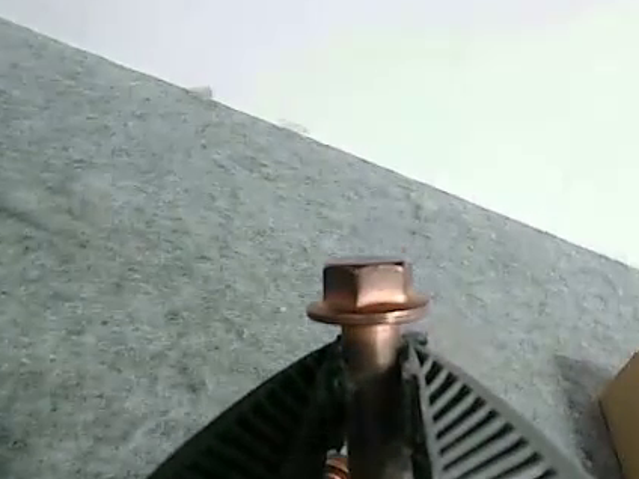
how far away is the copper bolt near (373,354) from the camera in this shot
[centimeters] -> 12 cm
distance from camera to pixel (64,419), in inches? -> 9 in
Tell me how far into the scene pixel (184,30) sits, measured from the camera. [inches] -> 17 in
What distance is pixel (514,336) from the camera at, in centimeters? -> 38 cm
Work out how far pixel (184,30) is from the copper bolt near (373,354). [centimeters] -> 37 cm
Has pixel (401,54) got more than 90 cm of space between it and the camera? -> No
